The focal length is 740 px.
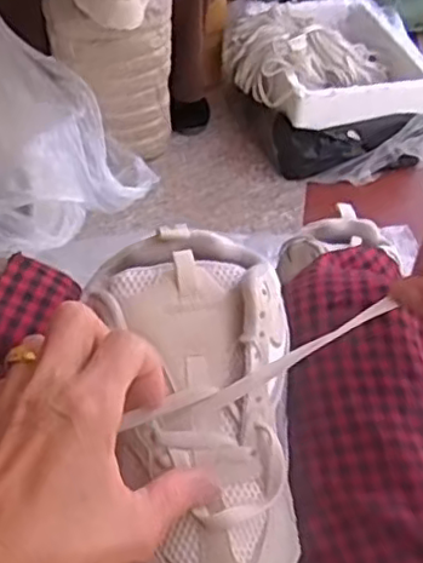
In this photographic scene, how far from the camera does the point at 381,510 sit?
1.204 ft

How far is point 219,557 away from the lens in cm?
34.0

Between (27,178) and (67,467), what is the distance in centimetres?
72.3

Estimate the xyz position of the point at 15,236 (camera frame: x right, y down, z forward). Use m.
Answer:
(-0.240, -0.053, 0.895)

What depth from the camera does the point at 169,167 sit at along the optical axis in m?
1.302

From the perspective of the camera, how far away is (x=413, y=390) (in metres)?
0.401

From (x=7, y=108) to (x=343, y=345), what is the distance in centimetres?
80.3

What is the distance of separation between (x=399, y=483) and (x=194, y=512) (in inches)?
4.21

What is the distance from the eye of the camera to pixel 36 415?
298mm

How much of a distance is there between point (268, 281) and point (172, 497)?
126mm

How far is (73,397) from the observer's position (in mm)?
300

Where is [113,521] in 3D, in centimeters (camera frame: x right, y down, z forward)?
(-4.0, 9.9, 29.4)

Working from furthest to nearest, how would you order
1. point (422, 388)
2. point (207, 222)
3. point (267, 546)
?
point (207, 222), point (422, 388), point (267, 546)

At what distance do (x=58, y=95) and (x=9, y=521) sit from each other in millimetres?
898

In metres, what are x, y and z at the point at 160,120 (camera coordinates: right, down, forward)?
(-0.087, -0.269, 1.264)

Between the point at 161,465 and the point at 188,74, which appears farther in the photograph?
the point at 188,74

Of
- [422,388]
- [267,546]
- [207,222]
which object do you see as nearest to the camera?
[267,546]

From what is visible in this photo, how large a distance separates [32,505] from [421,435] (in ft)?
0.692

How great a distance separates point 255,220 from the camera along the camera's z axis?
1.206 metres

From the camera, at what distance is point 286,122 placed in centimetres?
124.6

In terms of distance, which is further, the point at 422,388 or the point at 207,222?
the point at 207,222

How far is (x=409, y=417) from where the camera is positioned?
0.391m

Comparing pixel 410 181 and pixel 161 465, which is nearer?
pixel 161 465
